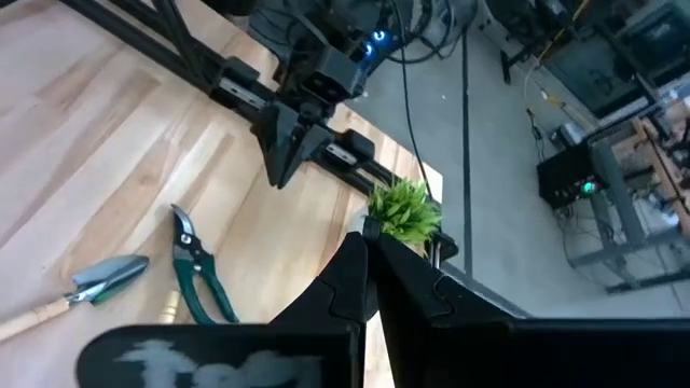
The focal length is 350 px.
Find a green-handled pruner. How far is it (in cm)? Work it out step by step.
Location: (192, 260)
Opposite edges: (177, 274), (213, 260)
Apparent size = √((213 − 177)² + (274 − 260)²) = 39 px
Physical size ≈ 4.4 cm
Depth = focal length × physical size / apparent size = 350 × 4.4 / 39 = 39.5 cm
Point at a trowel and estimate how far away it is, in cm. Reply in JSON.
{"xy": [104, 279], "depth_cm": 36.4}
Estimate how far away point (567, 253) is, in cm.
296.2
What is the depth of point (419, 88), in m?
2.790
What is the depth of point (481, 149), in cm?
291.4
